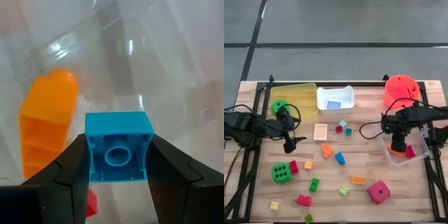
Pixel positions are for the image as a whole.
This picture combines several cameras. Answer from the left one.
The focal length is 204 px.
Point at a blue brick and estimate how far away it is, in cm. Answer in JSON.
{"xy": [117, 155], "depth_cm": 9.9}
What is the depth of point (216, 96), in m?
0.188
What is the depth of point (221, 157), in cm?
21.0
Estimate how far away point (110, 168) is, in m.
0.101
